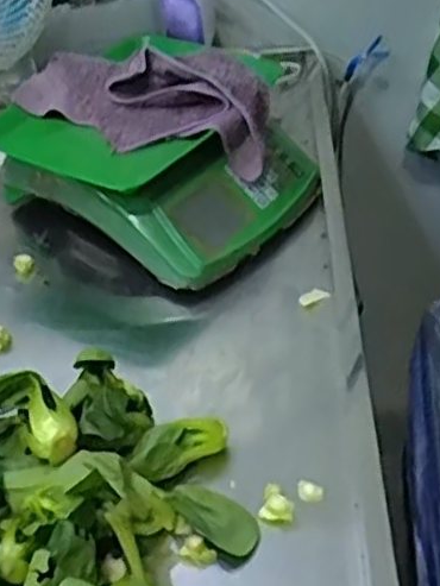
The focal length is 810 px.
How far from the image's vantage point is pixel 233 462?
649 mm

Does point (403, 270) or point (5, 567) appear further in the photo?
point (403, 270)

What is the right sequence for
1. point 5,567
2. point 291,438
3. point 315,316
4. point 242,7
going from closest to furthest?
point 5,567 → point 291,438 → point 315,316 → point 242,7

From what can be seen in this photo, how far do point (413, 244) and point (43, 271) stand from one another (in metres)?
0.749

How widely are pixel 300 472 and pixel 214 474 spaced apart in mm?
70

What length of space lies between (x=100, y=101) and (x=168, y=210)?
0.178 meters

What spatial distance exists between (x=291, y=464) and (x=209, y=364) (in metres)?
0.131

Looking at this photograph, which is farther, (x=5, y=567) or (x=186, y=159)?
(x=186, y=159)

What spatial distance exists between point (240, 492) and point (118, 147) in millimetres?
390

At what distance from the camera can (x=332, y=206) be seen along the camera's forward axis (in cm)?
90.1

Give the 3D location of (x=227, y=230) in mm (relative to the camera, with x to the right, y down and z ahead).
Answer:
(7, -63, 819)

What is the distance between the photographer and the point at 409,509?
58.7 cm

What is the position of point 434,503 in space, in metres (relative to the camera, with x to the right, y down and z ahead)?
(0.150, 0.147, 0.576)

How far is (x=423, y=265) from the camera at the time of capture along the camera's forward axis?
1.392m

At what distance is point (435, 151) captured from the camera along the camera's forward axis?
1.322 m

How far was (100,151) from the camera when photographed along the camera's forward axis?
0.815m

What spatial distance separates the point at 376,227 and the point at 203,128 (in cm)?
63.2

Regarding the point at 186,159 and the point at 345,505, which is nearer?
the point at 345,505

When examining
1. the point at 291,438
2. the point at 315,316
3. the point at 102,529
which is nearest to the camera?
the point at 102,529

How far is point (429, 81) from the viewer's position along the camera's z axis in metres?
1.249

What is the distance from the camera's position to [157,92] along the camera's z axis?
2.855 ft

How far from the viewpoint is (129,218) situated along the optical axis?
0.794m

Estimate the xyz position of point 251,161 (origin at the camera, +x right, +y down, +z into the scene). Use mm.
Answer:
(32, -137, 846)
